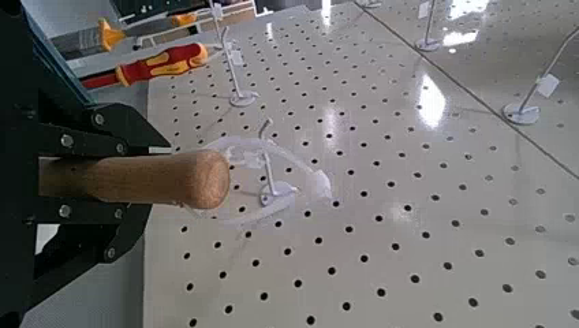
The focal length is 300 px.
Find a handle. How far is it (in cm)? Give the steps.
Location: (179, 58)
Endpoints: (119, 79), (206, 50)
Size in the image = √((206 - 119)² + (79 - 50)²) = 92 px
Actual size ≈ 10.1 cm
Depth = focal length × actual size / size in the image = 300 × 10.1 / 92 = 32.9 cm
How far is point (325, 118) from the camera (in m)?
0.360
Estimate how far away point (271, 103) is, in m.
0.394
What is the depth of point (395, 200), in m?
0.276
